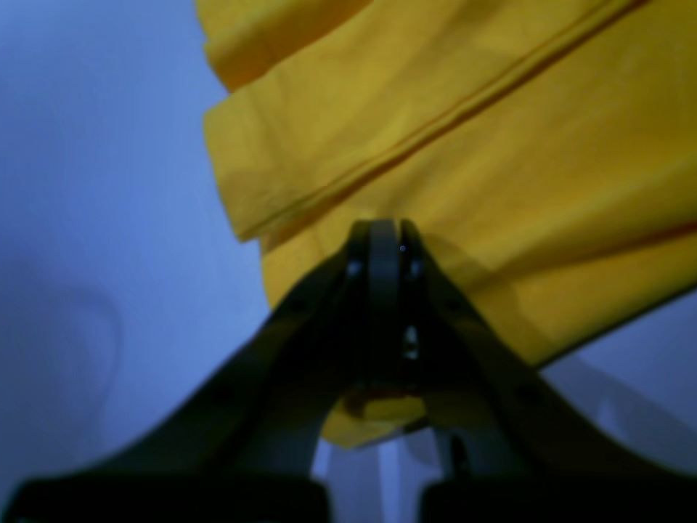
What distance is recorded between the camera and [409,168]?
0.132 m

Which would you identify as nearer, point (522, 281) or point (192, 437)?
point (192, 437)

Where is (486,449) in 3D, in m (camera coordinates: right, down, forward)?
(0.023, 0.032, 0.064)

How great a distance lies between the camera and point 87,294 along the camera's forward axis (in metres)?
0.187

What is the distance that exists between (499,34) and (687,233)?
0.083 meters

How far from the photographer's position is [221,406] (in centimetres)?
6.1

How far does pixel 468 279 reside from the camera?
0.118m

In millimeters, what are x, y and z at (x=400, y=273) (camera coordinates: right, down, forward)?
(14, 3, 102)

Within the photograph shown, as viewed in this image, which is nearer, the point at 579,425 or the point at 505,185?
the point at 579,425

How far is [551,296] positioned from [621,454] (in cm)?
6.7

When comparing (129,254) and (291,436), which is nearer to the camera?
(291,436)

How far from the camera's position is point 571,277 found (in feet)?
0.363

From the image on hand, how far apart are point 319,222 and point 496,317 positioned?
6.9 centimetres

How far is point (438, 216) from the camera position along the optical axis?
0.414 ft

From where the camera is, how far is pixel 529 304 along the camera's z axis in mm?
114

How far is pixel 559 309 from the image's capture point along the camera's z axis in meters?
0.110

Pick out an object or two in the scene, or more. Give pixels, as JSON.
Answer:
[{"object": "yellow cloth", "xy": [563, 145]}]
